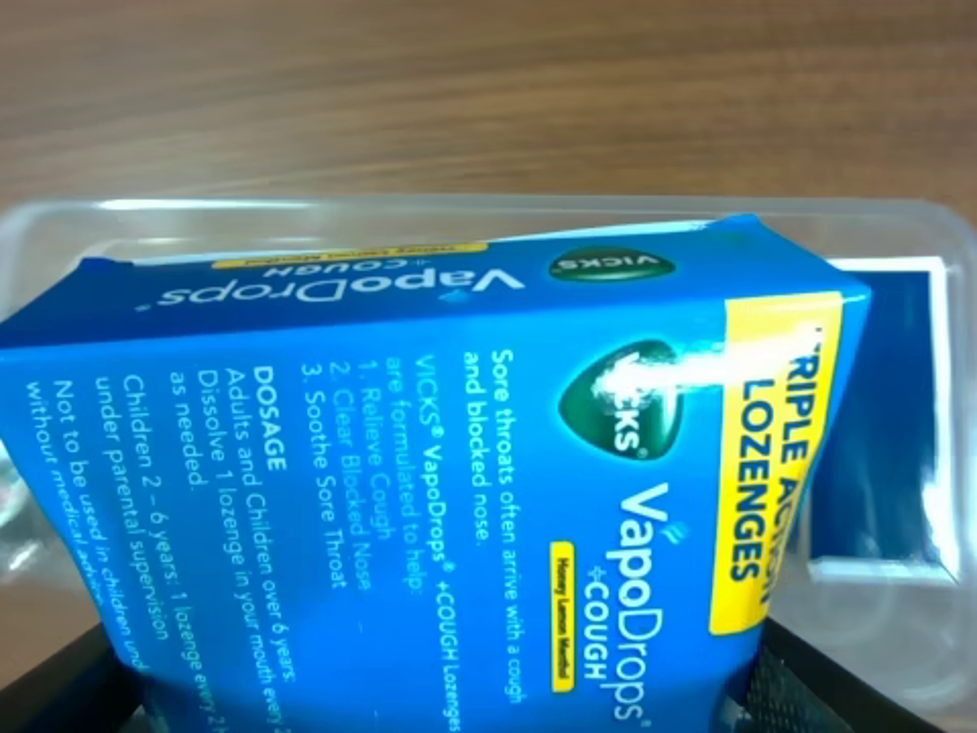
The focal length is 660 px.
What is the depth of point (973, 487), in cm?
25.2
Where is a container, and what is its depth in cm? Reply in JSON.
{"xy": [896, 622], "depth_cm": 25.2}
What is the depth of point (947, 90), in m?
0.27
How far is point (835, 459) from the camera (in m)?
0.18
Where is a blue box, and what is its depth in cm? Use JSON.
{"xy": [416, 469], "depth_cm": 5.9}
